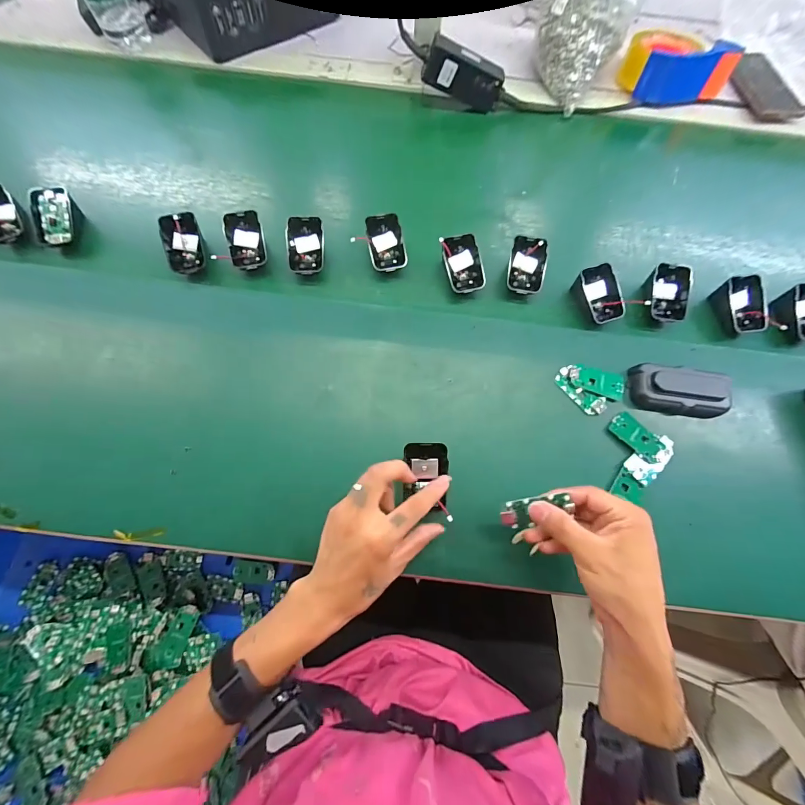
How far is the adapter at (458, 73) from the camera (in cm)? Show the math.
Edge pixels: (427, 55), (500, 95)
Physical size ≈ 12.1 cm
Apparent size = √((500 − 427)² + (95 − 55)²) = 83 px
Focal length ≈ 370 px
Depth = focal length × physical size / apparent size = 370 × 12.1 / 83 = 53.9 cm
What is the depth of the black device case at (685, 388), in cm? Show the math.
Edge pixels: (626, 384), (732, 397)
Physical size ≈ 11.9 cm
Apparent size = √((732 − 626)² + (397 − 384)²) = 107 px
Depth = focal length × physical size / apparent size = 370 × 11.9 / 107 = 41.1 cm
